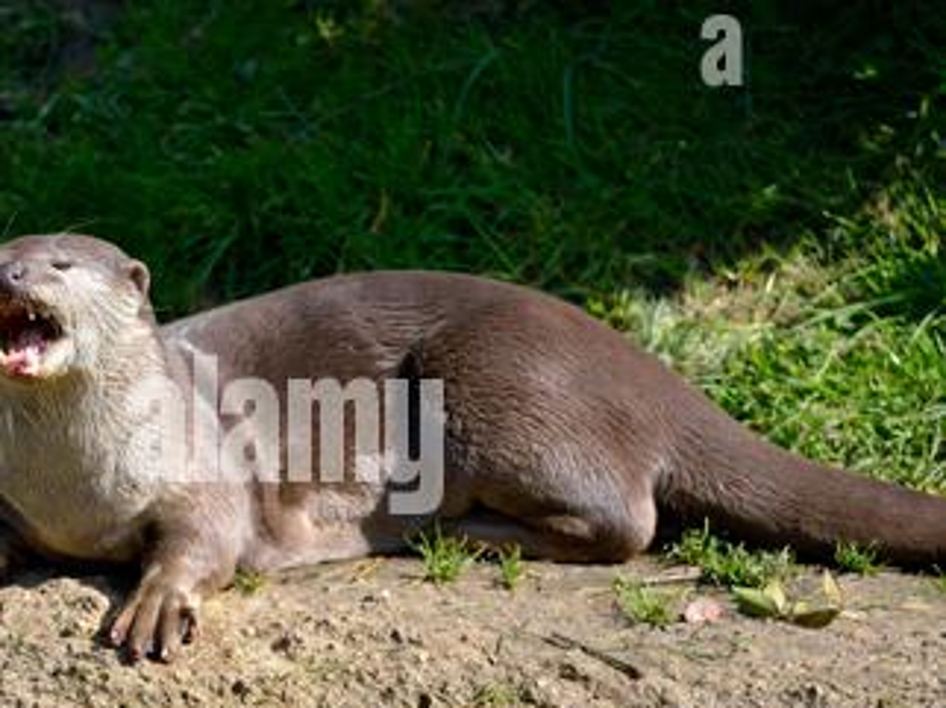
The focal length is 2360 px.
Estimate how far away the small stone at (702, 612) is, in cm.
333.0
